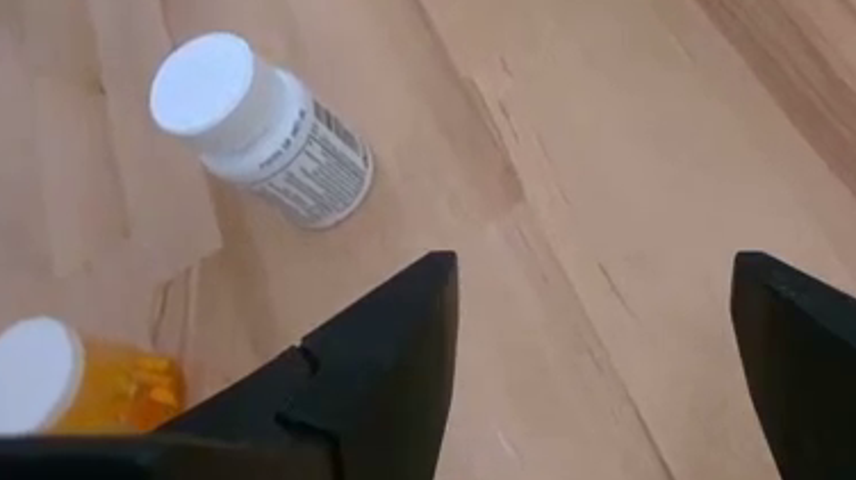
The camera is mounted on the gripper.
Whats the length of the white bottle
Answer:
3.9 inches
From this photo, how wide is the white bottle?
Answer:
1.8 inches
